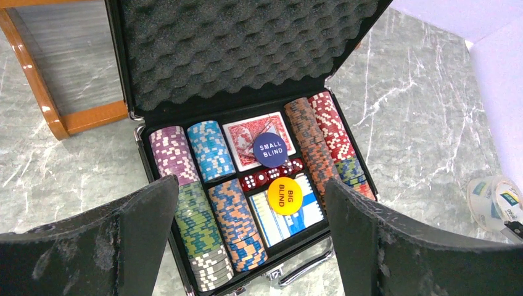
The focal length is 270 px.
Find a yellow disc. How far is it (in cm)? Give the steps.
Position in the image: (284, 192)
Opposite edges: (285, 177), (285, 214)
Size in the image = 214 - 177 = 37 px
Actual size ≈ 4.8 cm
Depth = focal length · actual size / size in the image = 270 · 4.8 / 37 = 35.0 cm
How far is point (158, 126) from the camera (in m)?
0.299
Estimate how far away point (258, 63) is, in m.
0.322
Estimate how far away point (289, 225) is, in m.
0.338
